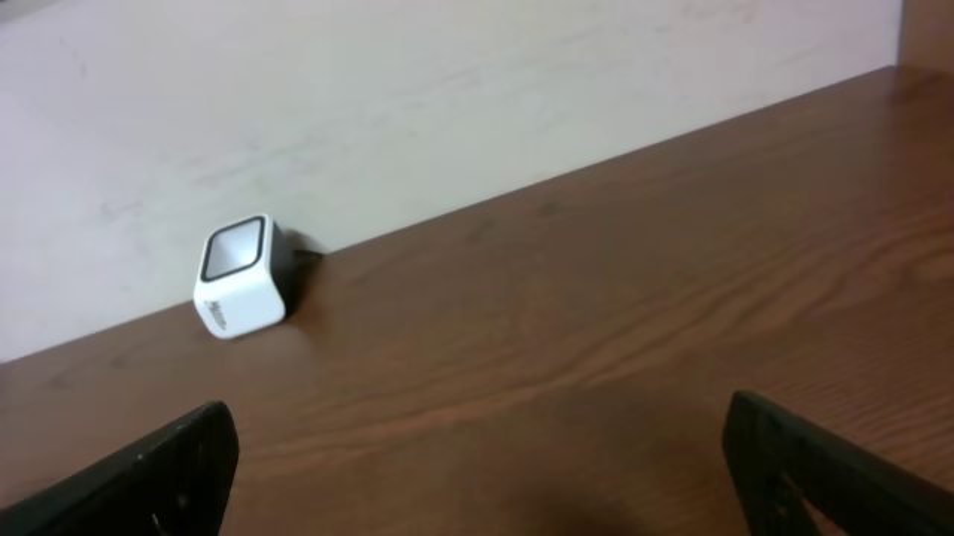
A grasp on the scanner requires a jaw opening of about 117 mm.
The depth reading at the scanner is 481 mm.
